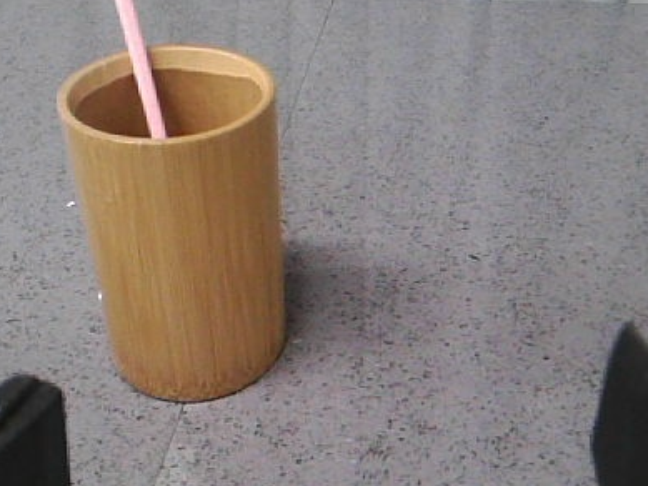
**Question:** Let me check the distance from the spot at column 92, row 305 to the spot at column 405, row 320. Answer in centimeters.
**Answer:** 15.4 cm.

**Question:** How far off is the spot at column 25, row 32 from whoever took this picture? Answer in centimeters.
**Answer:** 67.7 cm.

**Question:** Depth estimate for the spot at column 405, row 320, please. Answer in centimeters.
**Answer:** 39.6 cm.

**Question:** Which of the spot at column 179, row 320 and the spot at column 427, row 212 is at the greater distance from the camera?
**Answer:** The spot at column 427, row 212.

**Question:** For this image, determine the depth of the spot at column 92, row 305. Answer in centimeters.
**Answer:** 40.7 cm.

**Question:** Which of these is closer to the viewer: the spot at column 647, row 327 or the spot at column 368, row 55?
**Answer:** The spot at column 647, row 327.

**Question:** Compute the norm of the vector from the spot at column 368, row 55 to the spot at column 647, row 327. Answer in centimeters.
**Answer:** 32.2 cm.

